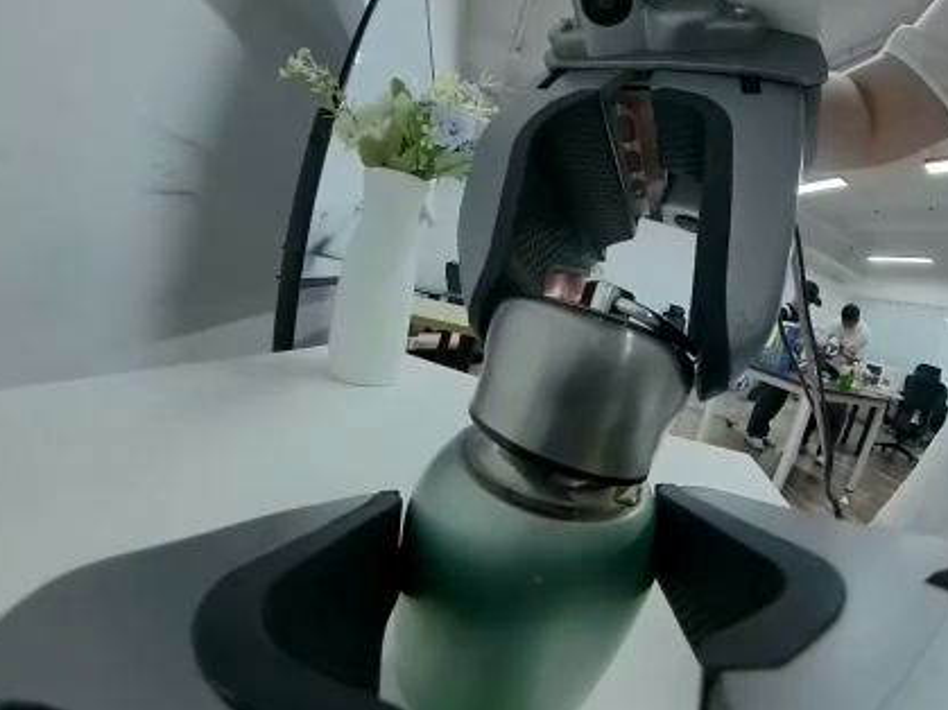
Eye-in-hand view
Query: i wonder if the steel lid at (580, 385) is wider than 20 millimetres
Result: yep
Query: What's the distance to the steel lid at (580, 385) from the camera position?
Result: Its depth is about 7.4 centimetres.
